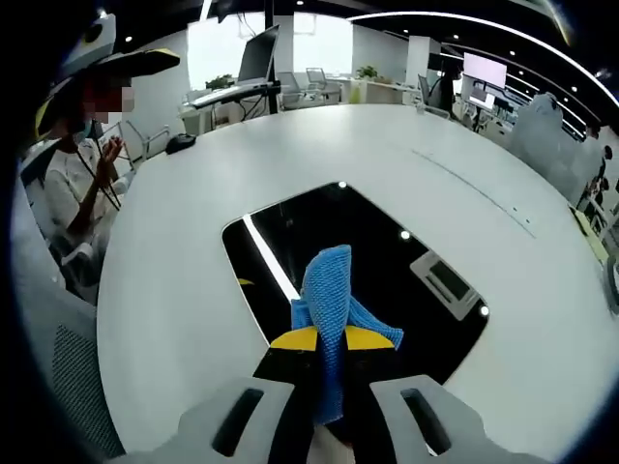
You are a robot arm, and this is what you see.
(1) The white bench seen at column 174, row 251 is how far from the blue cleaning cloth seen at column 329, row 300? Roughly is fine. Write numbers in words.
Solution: eighteen centimetres
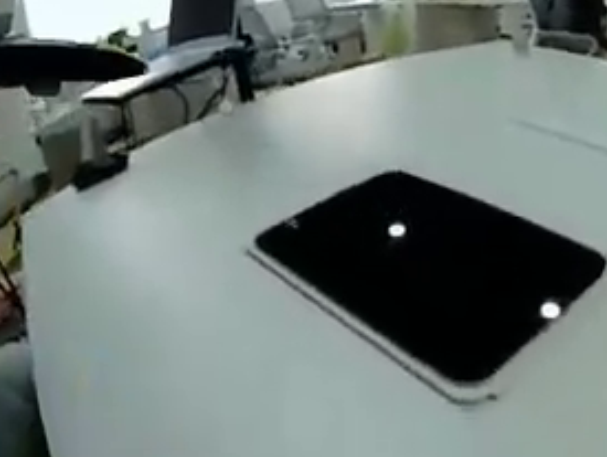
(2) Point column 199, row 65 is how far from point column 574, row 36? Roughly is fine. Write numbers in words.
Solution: one hundred eighty-eight centimetres
